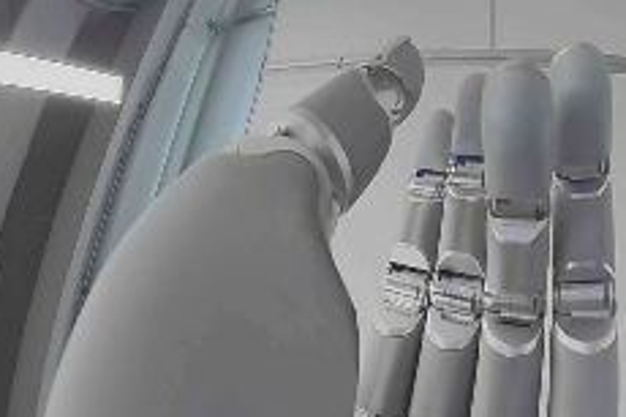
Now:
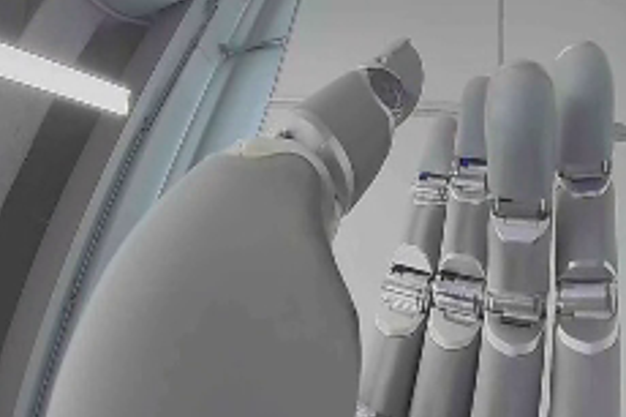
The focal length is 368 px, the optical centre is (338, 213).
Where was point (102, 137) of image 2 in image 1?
[98, 128]
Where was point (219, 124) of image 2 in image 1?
[213, 99]
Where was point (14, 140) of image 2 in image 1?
[12, 144]
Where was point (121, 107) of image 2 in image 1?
[115, 96]
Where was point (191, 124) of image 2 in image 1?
[186, 103]
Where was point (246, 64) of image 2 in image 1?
[236, 36]
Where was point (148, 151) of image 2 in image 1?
[145, 136]
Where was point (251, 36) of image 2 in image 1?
[239, 8]
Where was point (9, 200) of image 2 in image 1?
[12, 205]
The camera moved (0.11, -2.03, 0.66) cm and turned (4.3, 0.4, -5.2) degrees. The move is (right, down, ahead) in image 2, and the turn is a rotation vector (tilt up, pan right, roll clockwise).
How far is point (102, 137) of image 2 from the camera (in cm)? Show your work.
Same point in image 1: (98, 128)
Lens distortion: too large to triangulate
Depth ≈ 175.6 cm
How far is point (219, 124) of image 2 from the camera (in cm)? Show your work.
Same point in image 1: (213, 99)
Lens distortion: too large to triangulate
Depth ≈ 210.6 cm
